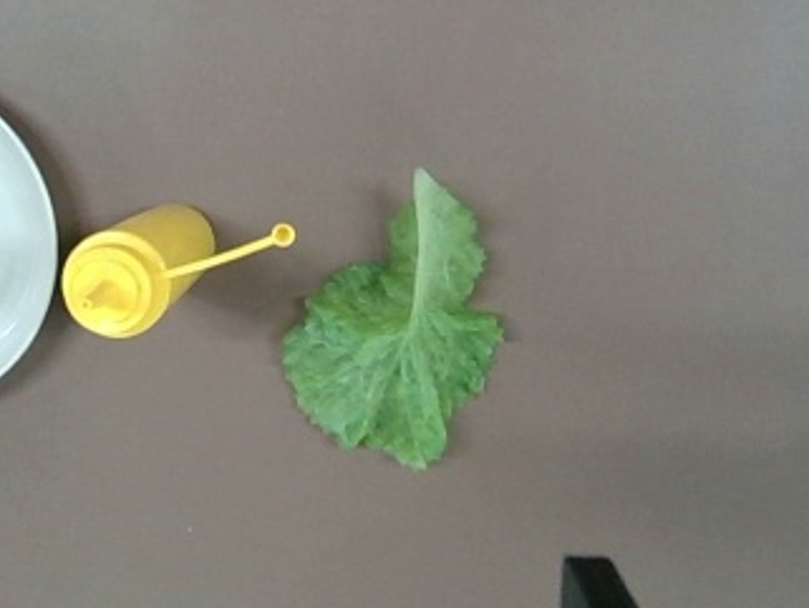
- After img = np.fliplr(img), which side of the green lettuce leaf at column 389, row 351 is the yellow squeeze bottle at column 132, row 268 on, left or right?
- Right.
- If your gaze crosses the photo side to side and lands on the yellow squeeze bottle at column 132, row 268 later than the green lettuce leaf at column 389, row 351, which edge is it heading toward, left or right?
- Left.
